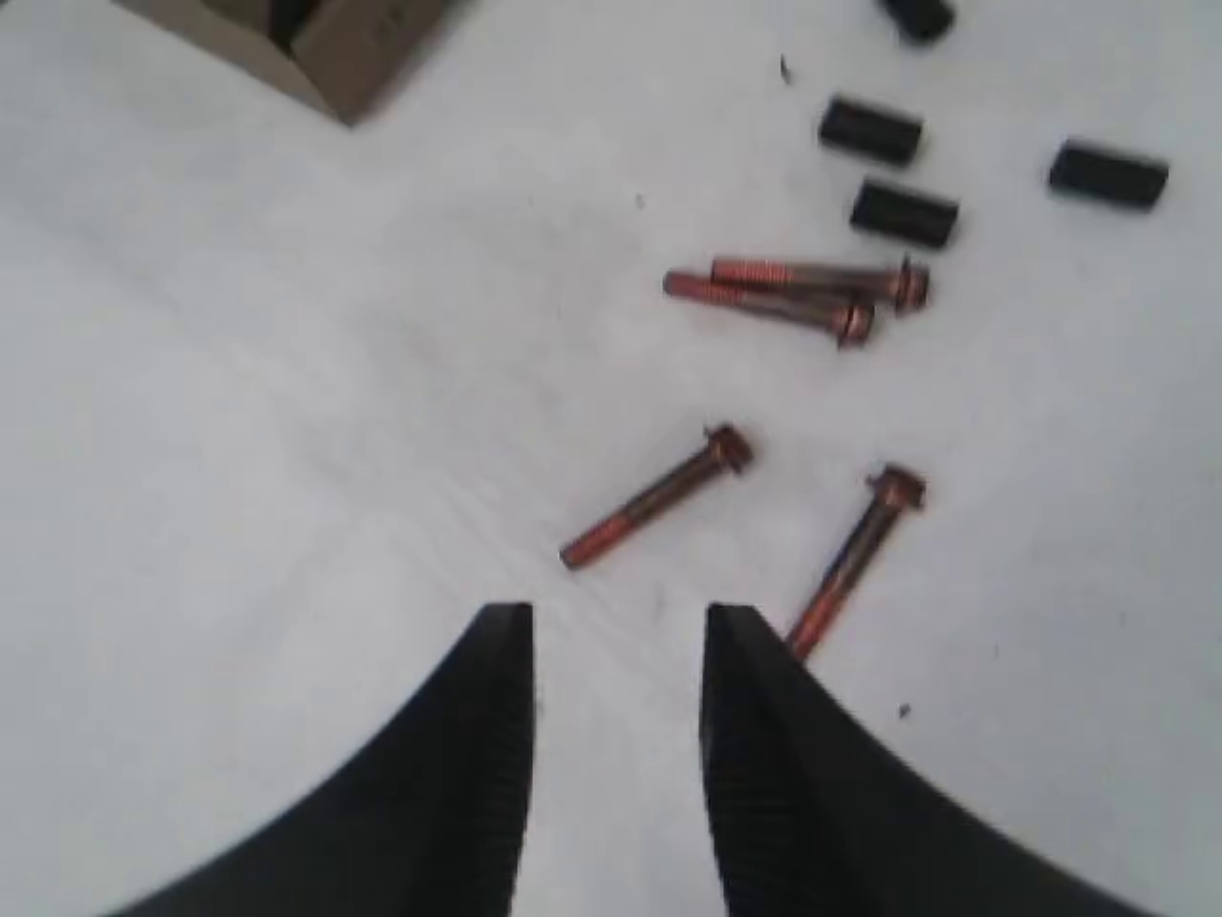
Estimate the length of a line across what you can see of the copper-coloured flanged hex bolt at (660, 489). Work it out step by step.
Real size ≈ 7.2 cm
Edges: (565, 547), (743, 439)
Size in pixels = √((743 − 565)² + (547 − 439)²) = 208 px
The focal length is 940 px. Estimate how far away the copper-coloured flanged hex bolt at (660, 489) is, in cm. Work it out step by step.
Distance from the camera = focal length × real size / size in pixels = 940 × 7.2 / 208 = 32.5 cm
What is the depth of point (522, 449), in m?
0.348
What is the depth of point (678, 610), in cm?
32.4
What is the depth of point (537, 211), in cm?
38.0
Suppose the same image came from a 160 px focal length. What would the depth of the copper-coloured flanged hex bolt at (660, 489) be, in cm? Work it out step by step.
Distance from the camera = focal length × real size / size in pixels = 160 × 7.2 / 208 = 5.5 cm
